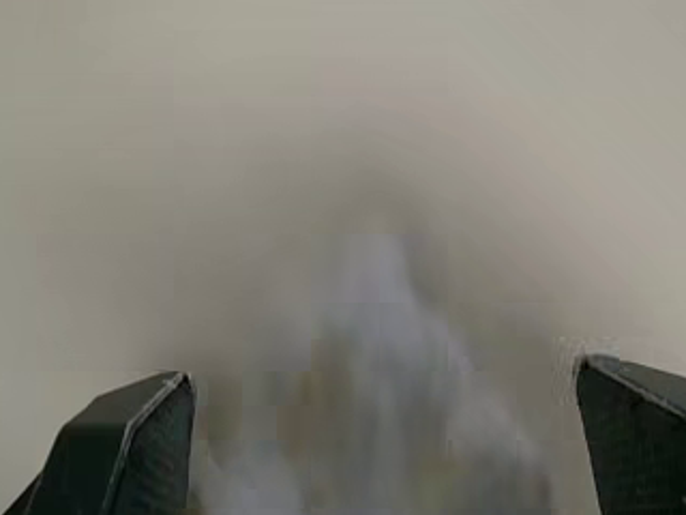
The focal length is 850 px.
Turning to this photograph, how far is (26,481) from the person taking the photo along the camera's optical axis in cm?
9.2

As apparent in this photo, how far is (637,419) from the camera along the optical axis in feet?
0.272

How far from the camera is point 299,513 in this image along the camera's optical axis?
95mm

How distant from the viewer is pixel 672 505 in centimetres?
7.5

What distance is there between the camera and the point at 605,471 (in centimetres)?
8.8

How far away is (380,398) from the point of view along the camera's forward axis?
0.107 metres

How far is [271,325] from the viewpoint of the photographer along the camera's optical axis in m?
0.112

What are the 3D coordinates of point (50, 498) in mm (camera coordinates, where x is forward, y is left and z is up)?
(66, 24, -19)

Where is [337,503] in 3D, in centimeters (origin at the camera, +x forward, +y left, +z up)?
(9.7, 0.1, -2.9)

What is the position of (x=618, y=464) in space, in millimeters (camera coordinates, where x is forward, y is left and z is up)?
(86, -28, -21)

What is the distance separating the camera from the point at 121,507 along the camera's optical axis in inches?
2.63

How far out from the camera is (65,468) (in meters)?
0.068
